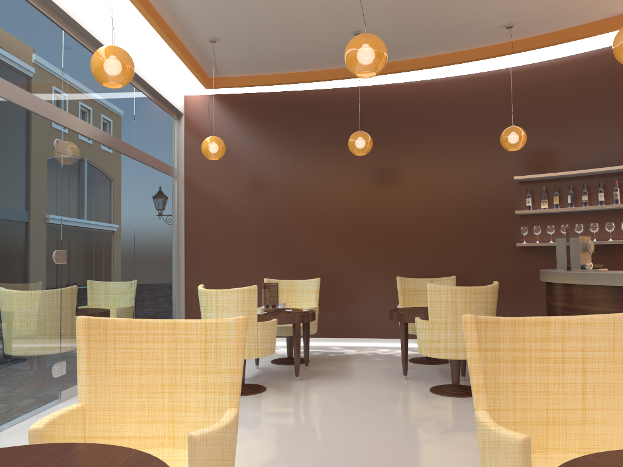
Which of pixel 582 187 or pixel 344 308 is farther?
pixel 344 308

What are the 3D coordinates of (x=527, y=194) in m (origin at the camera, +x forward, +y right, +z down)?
(6.98, 2.80, -0.50)

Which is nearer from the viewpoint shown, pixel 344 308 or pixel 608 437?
pixel 608 437

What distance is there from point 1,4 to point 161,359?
3.37 metres

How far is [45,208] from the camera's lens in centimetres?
464

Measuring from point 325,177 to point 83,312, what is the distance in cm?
400

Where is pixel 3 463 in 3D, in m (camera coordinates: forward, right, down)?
(1.50, -0.86, 0.64)

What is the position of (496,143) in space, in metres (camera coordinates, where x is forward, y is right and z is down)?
(7.34, 2.51, -1.23)

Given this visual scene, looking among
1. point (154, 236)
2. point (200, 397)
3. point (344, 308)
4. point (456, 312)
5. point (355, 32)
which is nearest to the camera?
point (200, 397)

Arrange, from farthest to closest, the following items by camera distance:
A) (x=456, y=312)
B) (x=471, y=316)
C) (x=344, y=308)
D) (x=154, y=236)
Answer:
(x=344, y=308), (x=154, y=236), (x=456, y=312), (x=471, y=316)

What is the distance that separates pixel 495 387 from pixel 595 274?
275 cm

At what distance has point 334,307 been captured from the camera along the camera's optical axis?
25.9 ft

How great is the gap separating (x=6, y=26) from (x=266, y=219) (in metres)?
4.49

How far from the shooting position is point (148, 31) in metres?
6.17

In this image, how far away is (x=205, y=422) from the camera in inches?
86.3

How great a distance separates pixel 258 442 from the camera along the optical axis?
12.0 ft

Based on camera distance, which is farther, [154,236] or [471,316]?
[154,236]

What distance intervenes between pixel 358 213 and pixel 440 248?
1.28 m

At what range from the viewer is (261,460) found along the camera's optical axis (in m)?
3.35

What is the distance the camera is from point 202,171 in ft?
26.9

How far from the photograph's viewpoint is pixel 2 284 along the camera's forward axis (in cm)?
404

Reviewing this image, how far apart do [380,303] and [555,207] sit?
2.65 m

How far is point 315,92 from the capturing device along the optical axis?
8.09 m
